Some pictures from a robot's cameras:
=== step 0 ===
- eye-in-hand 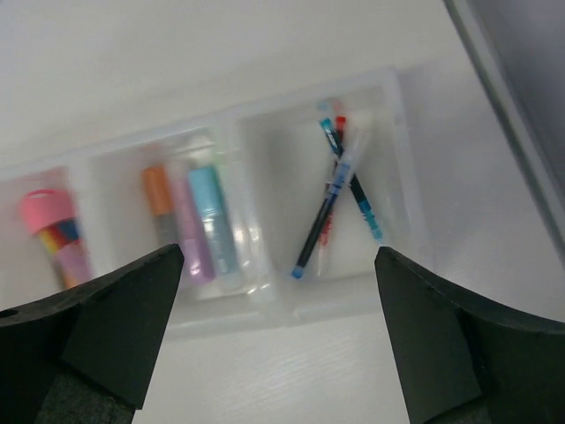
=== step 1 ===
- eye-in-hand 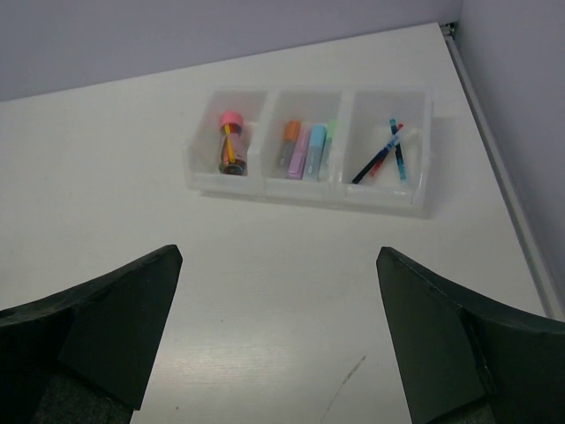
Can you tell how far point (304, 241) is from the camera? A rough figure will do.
0.50 m
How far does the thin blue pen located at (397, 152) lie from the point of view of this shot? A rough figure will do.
0.54 m
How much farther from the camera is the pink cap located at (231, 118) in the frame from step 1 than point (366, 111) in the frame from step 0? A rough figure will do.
0.30 m
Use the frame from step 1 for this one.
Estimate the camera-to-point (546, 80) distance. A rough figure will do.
0.42 m
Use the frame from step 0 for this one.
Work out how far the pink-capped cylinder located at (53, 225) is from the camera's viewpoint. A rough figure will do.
0.32 m
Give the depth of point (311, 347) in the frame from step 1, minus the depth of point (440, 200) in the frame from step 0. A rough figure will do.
0.13 m
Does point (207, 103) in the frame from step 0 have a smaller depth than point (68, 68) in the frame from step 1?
yes
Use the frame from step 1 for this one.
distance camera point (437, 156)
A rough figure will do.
0.53 m
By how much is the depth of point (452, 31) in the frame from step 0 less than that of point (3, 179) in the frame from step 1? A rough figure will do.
0.41 m
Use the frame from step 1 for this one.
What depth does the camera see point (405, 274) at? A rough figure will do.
0.11 m
